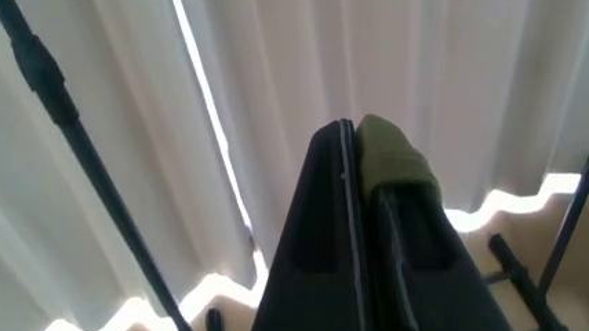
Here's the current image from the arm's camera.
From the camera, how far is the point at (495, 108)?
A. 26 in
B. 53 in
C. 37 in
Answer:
C.
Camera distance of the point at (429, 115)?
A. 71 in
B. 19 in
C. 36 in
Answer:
C.
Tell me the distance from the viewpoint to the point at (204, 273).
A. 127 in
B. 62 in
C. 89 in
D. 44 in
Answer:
D.
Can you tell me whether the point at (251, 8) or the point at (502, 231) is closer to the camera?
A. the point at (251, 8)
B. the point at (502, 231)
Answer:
A.
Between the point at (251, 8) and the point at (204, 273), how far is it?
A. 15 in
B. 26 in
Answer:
B.
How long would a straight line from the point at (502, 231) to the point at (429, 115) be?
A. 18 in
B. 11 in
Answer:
A.
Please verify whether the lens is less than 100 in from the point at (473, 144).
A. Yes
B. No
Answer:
A.
